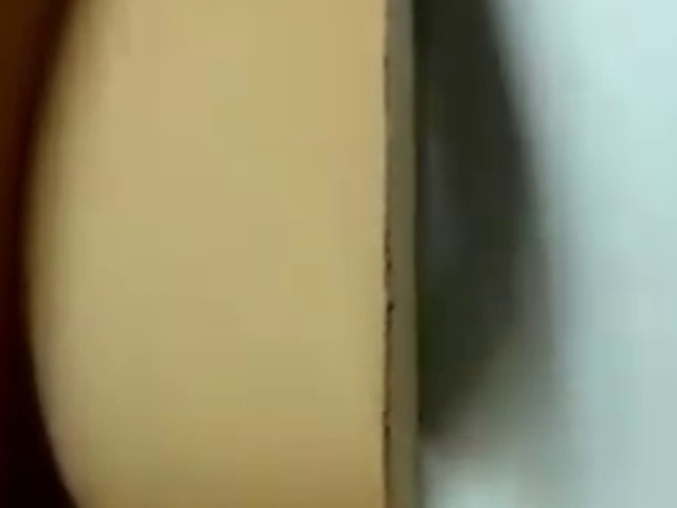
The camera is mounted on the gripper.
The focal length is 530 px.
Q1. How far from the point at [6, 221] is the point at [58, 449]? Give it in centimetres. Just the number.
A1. 8.8

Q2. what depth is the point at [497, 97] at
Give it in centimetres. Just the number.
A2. 14.7

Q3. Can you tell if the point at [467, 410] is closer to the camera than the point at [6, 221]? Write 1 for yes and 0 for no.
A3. 1

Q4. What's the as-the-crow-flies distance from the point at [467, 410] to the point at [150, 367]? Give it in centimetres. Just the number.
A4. 9.7

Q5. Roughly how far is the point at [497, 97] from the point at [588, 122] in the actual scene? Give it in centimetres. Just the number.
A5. 2.9

